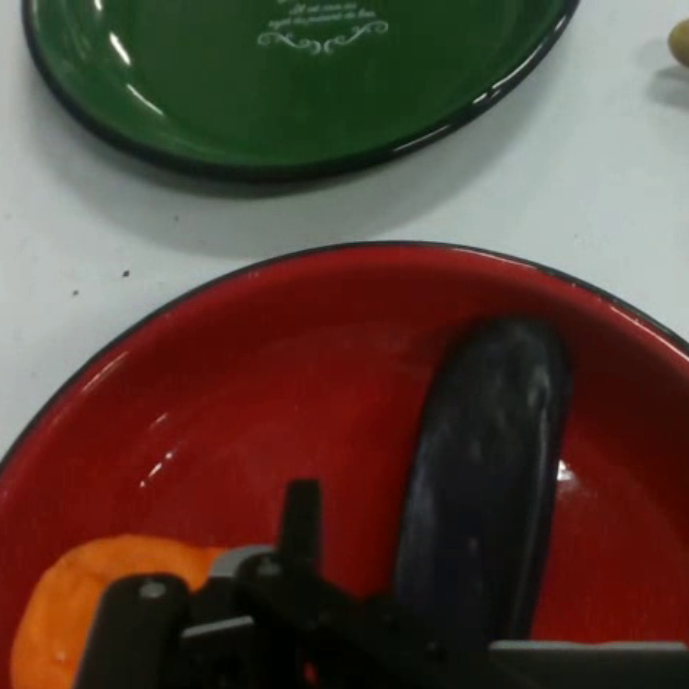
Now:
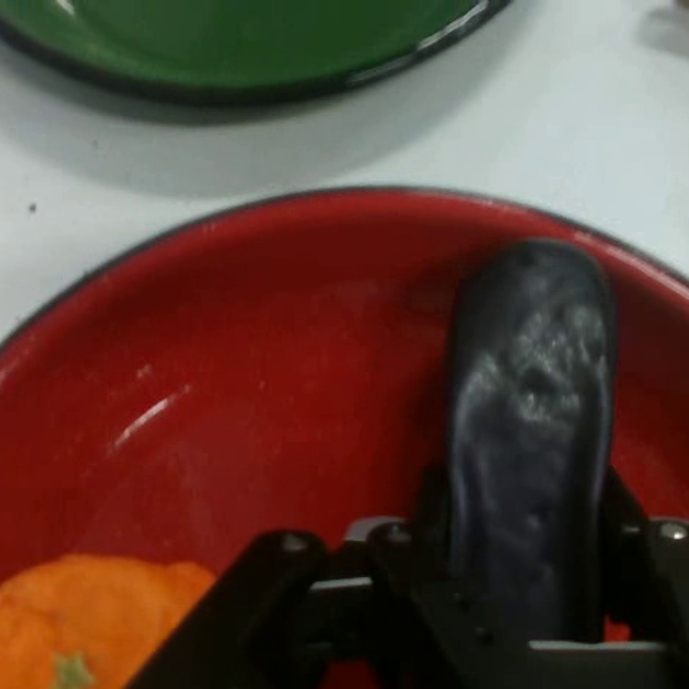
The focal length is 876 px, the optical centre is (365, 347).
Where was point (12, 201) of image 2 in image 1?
[107, 269]
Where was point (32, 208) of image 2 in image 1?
[126, 274]
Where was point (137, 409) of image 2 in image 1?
[212, 440]
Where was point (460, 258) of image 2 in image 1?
[480, 298]
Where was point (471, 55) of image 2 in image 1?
[495, 123]
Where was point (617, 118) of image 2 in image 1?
[627, 170]
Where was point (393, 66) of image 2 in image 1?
[421, 138]
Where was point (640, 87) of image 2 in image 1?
[648, 142]
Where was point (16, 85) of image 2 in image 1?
[109, 172]
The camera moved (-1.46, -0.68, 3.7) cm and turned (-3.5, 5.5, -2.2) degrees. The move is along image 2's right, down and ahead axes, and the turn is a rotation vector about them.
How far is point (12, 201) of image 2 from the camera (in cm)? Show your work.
In image 1: (107, 269)
Lens distortion: small
Corrected for the turn = (107, 269) rotated by (3.5, -5.5, 2.2) degrees = (15, 199)
Parallax in x = 15 - 12 = 3 px, too small to triangulate
Depth ≈ 28.0 cm
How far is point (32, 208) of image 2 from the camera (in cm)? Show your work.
In image 1: (126, 274)
Lens distortion: small
Corrected for the turn = (126, 274) rotated by (3.5, -5.5, 2.2) degrees = (35, 205)
Parallax in x = 35 - 32 = 3 px, too small to triangulate
Depth ≈ 27.9 cm
